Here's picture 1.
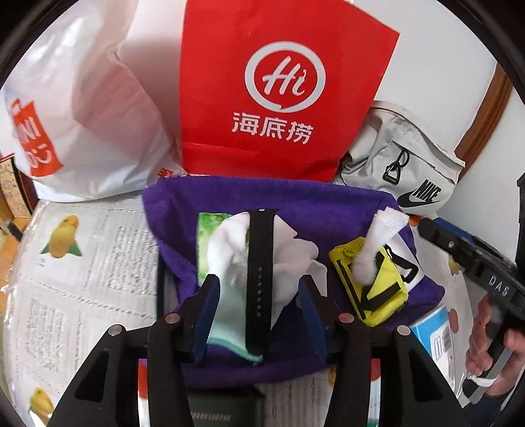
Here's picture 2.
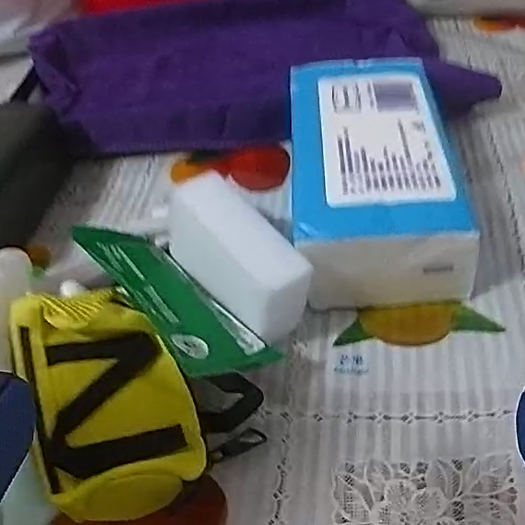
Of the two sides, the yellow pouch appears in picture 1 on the right.
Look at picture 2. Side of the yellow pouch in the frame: left.
